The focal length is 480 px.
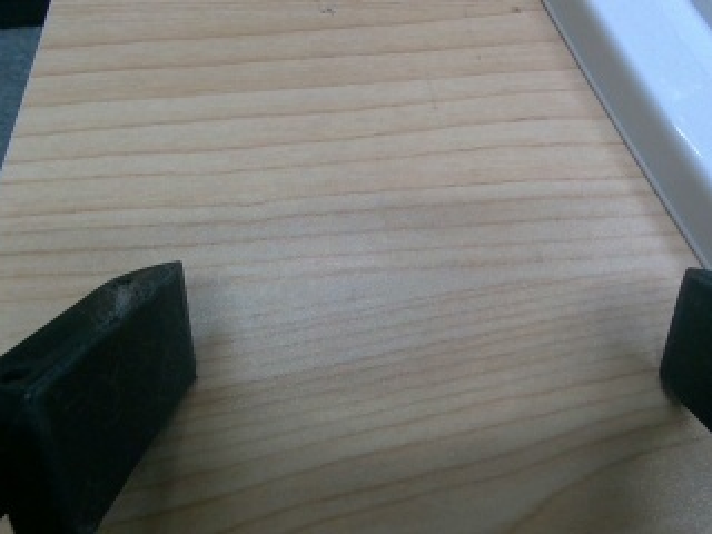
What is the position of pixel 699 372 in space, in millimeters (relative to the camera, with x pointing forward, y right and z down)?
(71, 53, 16)

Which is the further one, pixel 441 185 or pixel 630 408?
pixel 441 185

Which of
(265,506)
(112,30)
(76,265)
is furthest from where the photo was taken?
(112,30)

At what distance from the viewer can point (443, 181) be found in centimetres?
11.5

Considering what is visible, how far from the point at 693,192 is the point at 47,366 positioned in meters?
0.126

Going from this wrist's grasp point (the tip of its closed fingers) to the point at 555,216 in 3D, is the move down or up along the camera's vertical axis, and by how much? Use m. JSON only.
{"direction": "up", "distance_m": 0.019}

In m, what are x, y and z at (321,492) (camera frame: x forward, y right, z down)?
(0.088, -0.006, 0.041)

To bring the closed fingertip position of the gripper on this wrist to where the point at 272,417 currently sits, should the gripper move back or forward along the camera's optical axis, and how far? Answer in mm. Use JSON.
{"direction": "back", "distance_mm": 18}

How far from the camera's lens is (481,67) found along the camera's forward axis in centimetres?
13.0

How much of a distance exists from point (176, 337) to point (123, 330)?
0.044 feet

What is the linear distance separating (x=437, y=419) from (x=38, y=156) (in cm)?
11.4

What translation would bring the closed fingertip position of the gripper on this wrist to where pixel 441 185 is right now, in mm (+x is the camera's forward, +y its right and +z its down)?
(2, 5, -27)

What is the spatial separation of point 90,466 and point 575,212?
10.4 centimetres

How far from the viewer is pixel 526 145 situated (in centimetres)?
11.8

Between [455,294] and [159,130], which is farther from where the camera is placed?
[159,130]

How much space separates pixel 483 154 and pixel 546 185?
0.055 feet

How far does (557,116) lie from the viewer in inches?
4.79

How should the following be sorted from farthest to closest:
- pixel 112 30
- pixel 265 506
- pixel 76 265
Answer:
pixel 112 30 > pixel 76 265 > pixel 265 506

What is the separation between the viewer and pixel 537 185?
0.113m

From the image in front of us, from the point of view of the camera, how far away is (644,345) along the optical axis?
9.6 centimetres

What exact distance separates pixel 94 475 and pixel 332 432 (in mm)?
42

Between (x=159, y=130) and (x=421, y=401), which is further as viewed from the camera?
(x=159, y=130)

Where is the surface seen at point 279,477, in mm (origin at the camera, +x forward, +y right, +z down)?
(90, -14, 39)

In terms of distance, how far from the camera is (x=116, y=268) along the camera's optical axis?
110 millimetres

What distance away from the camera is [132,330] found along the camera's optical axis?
0.233 feet

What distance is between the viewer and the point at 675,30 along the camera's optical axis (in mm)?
119

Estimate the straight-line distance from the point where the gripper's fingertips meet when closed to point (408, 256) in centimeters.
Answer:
1.2
